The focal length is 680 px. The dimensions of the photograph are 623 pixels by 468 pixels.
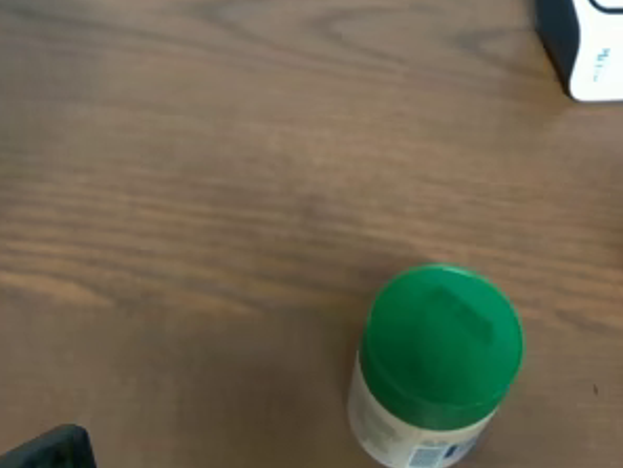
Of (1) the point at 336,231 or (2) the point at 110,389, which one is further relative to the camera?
(1) the point at 336,231

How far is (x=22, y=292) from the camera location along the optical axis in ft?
1.219

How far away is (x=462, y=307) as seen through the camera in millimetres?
278

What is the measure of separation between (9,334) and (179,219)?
0.102 m

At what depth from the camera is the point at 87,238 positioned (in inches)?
15.41

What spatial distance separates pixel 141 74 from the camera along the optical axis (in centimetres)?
46.8

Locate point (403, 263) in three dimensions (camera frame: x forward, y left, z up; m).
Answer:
(0.388, -0.054, -0.017)

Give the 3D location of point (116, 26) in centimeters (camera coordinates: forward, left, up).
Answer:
(49.5, 13.3, 14.4)

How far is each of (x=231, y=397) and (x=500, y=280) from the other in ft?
0.529

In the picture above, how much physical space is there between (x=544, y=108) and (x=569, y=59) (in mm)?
38

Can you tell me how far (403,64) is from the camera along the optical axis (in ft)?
1.602

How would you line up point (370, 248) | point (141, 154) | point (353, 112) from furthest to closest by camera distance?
point (353, 112), point (141, 154), point (370, 248)

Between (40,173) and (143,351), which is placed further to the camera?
(40,173)

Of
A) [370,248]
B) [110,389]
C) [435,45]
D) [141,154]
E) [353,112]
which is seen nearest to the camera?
[110,389]

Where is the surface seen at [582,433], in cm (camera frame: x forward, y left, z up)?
(33.2, -13.8, -10.2)

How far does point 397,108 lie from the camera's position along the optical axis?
0.462 m

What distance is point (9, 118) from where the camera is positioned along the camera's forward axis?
1.446 feet

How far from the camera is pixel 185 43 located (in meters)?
0.488

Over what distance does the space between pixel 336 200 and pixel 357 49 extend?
0.141m

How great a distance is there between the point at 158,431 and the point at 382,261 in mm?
147

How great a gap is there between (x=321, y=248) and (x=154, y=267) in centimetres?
9.1

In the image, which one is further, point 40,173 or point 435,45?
point 435,45

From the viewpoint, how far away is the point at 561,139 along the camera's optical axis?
45.2cm
